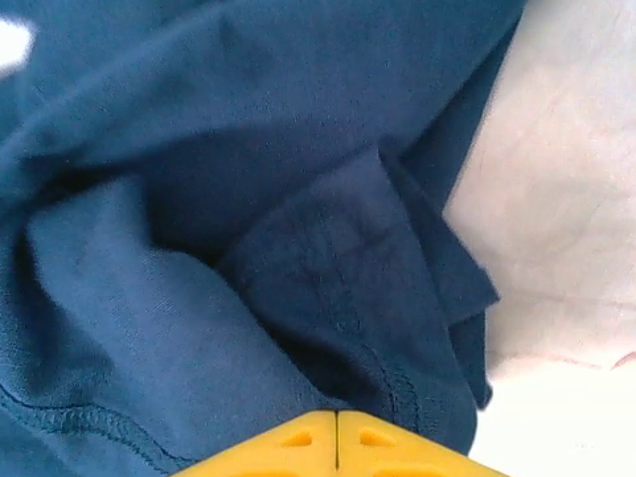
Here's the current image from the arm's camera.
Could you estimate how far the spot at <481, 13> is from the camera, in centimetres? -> 12.6 centimetres.
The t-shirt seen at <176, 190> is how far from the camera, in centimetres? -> 14.8 centimetres.
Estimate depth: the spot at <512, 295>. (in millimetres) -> 133 millimetres.
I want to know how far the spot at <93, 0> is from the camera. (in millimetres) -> 152 millimetres.
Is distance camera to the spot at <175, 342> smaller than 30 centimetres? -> Yes.
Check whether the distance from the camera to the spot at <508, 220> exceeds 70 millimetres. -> Yes.
